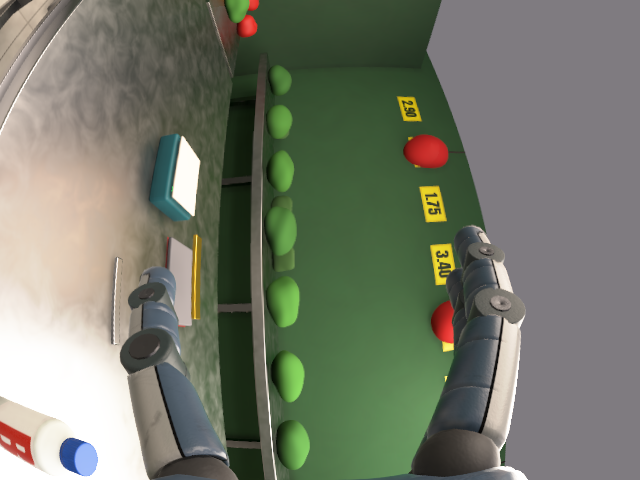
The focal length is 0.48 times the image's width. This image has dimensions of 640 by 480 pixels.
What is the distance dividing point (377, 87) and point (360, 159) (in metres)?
0.810

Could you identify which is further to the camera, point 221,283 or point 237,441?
point 221,283

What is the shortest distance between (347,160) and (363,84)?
845 millimetres

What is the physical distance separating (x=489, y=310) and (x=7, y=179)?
43.6cm

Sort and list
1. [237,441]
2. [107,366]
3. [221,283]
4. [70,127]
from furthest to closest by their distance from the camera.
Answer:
[221,283]
[237,441]
[107,366]
[70,127]

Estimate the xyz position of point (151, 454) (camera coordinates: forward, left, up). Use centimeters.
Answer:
(4.5, 3.4, -4.4)

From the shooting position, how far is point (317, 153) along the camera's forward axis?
7.414 feet

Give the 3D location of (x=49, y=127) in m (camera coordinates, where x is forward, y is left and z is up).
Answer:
(0.280, 0.364, 0.151)

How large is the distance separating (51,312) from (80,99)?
31.5 centimetres

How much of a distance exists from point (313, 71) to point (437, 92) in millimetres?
1158

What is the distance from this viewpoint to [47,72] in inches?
9.98

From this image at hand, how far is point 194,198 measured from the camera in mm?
690

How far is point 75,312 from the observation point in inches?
13.04

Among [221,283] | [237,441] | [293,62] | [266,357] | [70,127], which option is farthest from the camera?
[293,62]

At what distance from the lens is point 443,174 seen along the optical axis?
2.199 metres

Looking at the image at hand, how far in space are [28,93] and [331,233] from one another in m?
1.900

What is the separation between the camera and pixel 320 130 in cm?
232.4

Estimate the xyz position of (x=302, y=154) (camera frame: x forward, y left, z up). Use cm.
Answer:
(225.9, 13.2, 64.6)

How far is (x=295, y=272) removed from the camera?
1.996 meters

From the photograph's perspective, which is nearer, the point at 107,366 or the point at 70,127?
the point at 70,127

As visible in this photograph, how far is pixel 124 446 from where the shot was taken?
0.362 m

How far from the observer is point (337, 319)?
6.241 ft

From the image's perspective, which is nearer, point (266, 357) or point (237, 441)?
point (266, 357)
